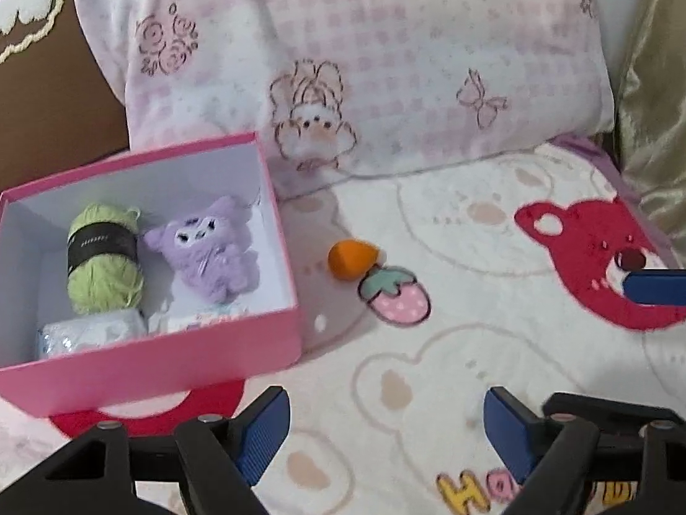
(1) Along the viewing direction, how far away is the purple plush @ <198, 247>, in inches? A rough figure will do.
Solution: approx. 17 inches
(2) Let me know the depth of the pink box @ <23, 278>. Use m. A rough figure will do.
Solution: approx. 0.38 metres
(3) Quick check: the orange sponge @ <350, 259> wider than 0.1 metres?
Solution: nope
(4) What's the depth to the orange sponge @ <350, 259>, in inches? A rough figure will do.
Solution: approx. 18 inches
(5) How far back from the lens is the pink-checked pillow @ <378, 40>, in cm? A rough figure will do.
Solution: approx. 47 centimetres
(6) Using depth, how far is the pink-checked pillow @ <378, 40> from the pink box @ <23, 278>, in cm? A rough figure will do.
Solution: approx. 47 centimetres
